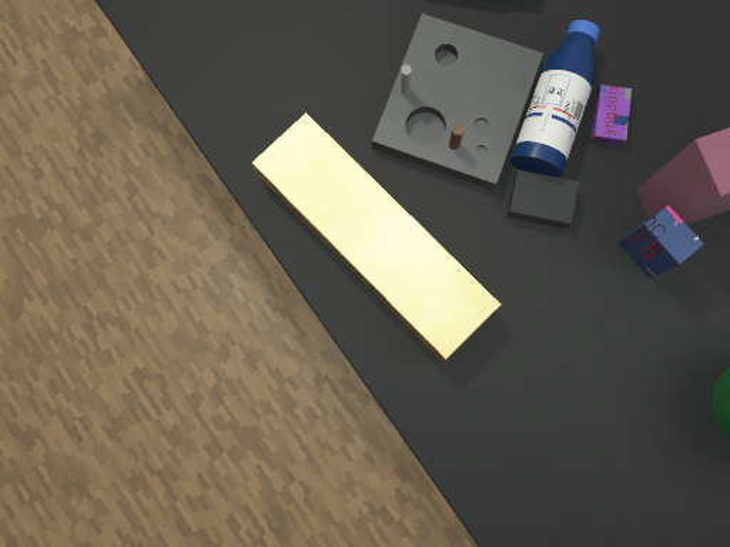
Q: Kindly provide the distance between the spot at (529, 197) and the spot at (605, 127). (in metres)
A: Approx. 0.11 m
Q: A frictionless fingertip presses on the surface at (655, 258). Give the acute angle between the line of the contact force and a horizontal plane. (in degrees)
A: Approx. 0°
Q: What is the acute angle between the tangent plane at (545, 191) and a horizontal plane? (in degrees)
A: Approx. 0°
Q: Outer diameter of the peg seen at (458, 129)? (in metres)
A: Approx. 0.01 m
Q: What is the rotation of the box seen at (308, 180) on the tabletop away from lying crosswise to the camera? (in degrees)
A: Approx. 46°
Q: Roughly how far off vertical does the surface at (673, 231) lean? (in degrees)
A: Approx. 90°
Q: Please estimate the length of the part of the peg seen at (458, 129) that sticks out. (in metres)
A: Approx. 0.04 m
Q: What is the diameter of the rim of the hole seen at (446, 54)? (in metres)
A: Approx. 0.02 m
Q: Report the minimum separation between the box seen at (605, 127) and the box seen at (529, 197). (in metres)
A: Approx. 0.05 m
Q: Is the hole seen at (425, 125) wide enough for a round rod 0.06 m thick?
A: Nope
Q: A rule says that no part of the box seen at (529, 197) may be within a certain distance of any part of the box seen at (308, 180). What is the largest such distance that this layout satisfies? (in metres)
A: Approx. 0.07 m
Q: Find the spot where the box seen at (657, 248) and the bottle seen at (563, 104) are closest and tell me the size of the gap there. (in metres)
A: Approx. 0.08 m
